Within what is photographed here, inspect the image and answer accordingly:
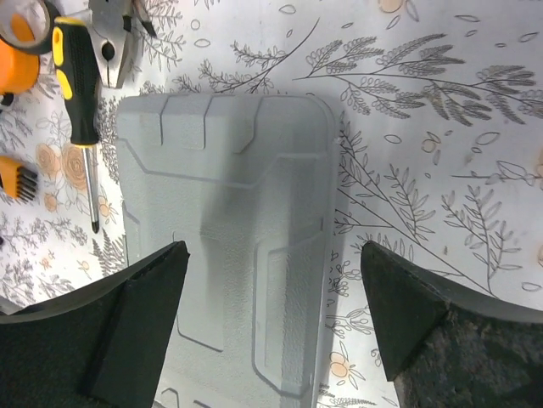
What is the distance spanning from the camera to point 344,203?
0.588 feet

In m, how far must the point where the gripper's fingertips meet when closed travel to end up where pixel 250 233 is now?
0.012

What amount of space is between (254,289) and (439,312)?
9.5 centimetres

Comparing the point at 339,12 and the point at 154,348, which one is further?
the point at 339,12

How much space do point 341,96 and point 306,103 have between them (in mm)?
40

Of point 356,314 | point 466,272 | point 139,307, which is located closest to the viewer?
point 139,307

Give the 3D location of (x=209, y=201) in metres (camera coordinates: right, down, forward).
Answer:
(-0.031, -0.003, 0.158)

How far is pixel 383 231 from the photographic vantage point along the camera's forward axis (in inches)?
6.82

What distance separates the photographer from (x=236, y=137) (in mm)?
143

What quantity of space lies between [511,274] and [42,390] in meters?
0.178

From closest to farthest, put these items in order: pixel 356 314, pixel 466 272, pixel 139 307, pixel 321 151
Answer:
pixel 139 307 → pixel 321 151 → pixel 466 272 → pixel 356 314

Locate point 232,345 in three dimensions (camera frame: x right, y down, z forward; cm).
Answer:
(-2.2, 7.2, 17.3)

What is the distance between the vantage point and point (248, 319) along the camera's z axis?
0.164 m

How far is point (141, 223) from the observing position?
0.596 feet

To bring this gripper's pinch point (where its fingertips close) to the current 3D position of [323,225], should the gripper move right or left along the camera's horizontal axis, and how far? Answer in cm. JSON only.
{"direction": "right", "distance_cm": 2.3}

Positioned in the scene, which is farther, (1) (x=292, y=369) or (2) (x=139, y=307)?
(1) (x=292, y=369)

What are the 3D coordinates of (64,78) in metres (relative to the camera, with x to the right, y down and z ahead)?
(-0.140, -0.086, 0.219)

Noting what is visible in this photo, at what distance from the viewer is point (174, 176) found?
164 millimetres

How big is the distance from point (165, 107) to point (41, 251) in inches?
10.26

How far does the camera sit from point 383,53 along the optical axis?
15.4 cm

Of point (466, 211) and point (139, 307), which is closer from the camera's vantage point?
point (139, 307)

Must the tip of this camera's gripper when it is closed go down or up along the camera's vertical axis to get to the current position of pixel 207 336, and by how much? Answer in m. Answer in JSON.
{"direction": "down", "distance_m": 0.051}

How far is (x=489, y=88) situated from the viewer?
13.9cm

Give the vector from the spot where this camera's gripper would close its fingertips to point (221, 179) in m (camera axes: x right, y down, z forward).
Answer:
(-0.024, -0.031, 0.002)

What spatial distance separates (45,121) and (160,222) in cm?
18.4

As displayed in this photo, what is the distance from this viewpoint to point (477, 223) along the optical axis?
0.153 meters

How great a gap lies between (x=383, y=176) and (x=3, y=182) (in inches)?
13.51
